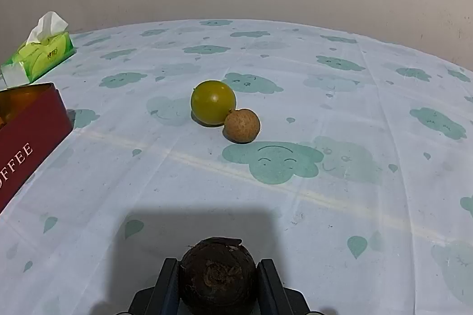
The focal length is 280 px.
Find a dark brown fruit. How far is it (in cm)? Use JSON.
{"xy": [219, 284], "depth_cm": 10.6}
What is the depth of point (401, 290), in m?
0.114
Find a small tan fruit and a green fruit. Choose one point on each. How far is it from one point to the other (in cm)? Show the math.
Small tan fruit: pixel (241, 122), depth ≈ 18.8 cm
Green fruit: pixel (211, 100), depth ≈ 20.0 cm
Difference in the image plane ≈ 3.0 cm
Depth difference = 20.0 - 18.8 = 1.2 cm
Straight-line distance = √(difference in the image plane² + depth difference²) = √(3.0² + 1.2²) = 3.2 cm
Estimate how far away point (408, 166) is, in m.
0.172
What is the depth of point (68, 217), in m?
0.166
